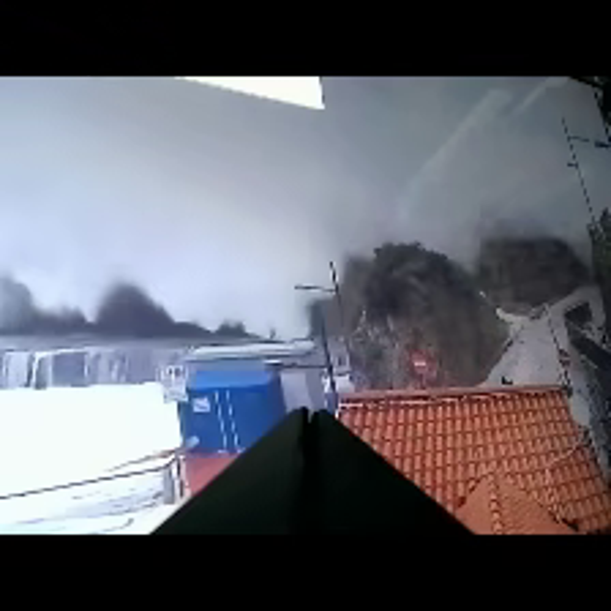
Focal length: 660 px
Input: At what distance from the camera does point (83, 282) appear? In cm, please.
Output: Estimated at 56.1cm.
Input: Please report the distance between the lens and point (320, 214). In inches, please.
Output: Maybe 28.9in.
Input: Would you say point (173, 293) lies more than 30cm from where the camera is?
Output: yep
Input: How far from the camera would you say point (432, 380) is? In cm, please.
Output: Close to 72.6cm.
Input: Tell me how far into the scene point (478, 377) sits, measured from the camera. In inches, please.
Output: About 30.1in from the camera.
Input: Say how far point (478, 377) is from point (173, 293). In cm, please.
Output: Around 37.9cm, point to point.
